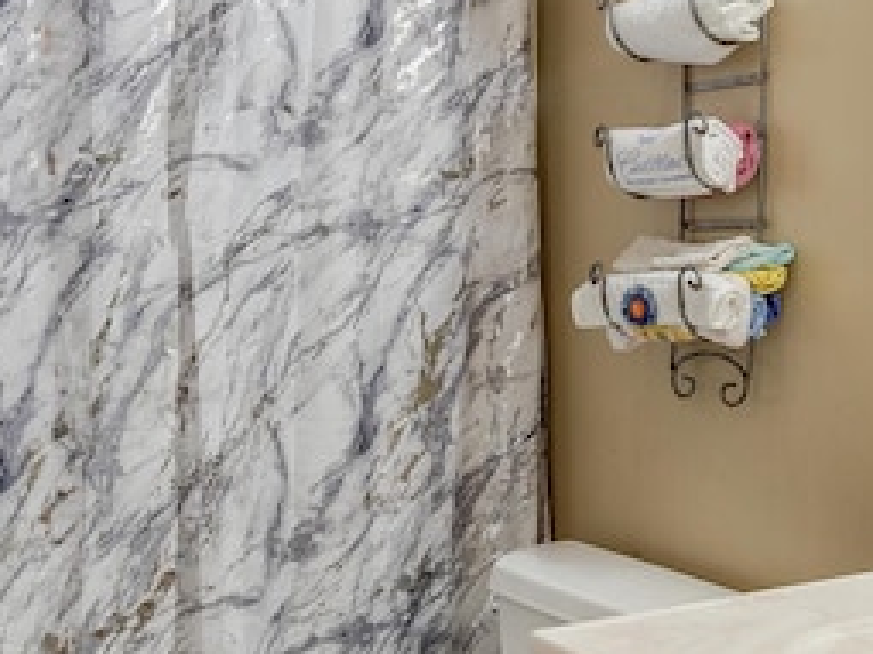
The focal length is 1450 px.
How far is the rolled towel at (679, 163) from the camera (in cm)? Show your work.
Endpoints: (602, 162), (762, 150)
Real size ≈ 20.2 cm
Size in pixels = sqrt((762 - 602)^2 + (162 - 150)^2) = 160 px
Depth = focal length * real size / size in pixels = 1450 * 20.2 / 160 = 183.1 cm
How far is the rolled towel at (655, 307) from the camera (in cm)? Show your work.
Endpoints: (570, 307), (757, 307)
Real size ≈ 23.2 cm
Size in pixels = 757 - 570 = 187 px
Depth = focal length * real size / size in pixels = 1450 * 23.2 / 187 = 179.9 cm
